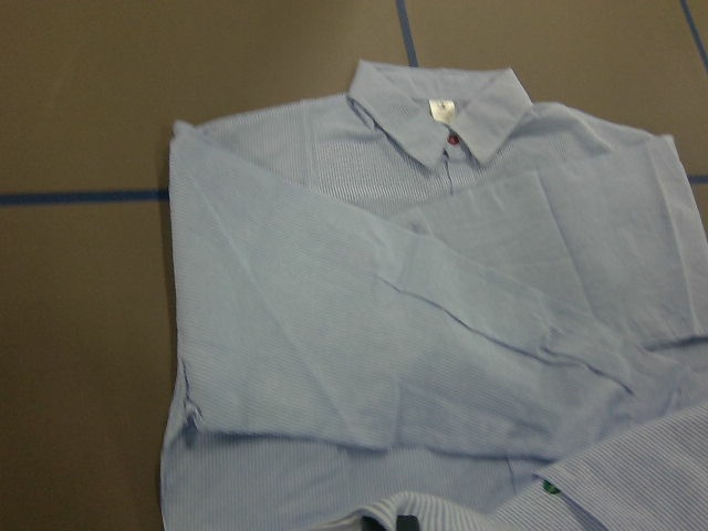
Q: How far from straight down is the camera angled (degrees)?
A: ~22 deg.
